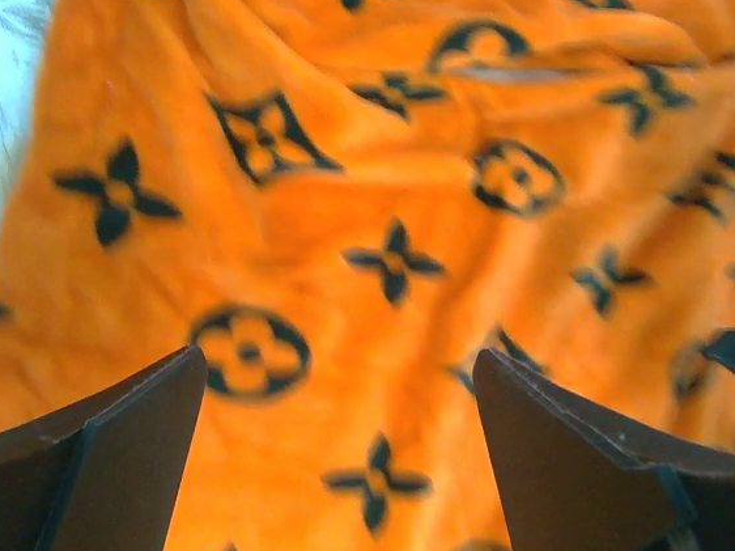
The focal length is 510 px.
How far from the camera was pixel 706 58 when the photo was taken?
1.225 feet

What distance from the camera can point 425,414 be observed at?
0.923ft

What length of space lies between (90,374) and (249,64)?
178mm

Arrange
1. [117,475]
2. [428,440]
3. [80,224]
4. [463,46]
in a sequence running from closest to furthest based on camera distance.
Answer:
1. [117,475]
2. [80,224]
3. [428,440]
4. [463,46]

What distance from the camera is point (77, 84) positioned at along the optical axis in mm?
249

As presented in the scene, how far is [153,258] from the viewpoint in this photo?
250 mm

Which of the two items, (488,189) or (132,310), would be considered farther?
(488,189)

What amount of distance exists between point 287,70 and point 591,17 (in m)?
0.21

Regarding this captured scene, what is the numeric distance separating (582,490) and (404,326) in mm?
205

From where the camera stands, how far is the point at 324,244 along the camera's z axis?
0.28m

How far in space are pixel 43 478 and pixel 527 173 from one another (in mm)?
305

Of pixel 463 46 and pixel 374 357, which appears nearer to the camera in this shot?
pixel 374 357

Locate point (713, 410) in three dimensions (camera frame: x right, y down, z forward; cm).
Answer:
(23.8, 9.3, 35.3)

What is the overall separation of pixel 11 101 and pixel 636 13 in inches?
15.20

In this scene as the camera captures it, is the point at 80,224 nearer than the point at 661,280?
Yes

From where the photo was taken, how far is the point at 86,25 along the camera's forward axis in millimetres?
253

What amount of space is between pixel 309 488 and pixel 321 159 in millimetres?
175

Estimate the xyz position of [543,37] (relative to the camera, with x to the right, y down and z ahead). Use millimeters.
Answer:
(113, -154, 337)

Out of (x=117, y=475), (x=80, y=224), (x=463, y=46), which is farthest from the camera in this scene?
(x=463, y=46)

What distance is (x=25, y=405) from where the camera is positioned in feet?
0.75

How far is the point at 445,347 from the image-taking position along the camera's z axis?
0.29 m

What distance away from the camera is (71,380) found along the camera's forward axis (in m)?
0.23

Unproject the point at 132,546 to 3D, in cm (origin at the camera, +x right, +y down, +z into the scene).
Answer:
(-4.8, 5.5, 9.9)
